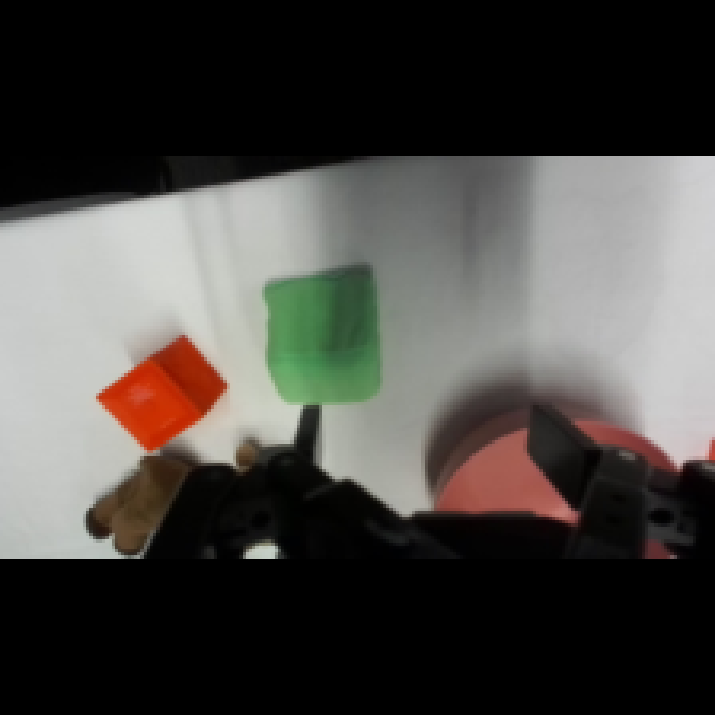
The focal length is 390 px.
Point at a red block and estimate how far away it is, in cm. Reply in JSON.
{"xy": [173, 387], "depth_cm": 26.7}
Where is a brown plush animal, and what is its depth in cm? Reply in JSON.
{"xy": [142, 502], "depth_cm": 30.6}
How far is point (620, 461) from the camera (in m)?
0.105
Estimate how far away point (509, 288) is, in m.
0.281
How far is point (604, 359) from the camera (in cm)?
29.6
